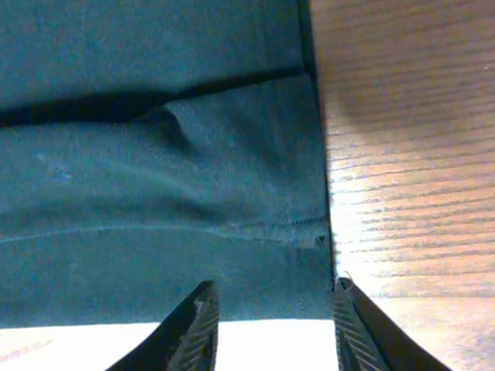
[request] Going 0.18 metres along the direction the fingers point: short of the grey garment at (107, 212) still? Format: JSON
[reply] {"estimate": false}
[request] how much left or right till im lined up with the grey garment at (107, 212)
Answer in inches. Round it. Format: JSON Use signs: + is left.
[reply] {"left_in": 3}
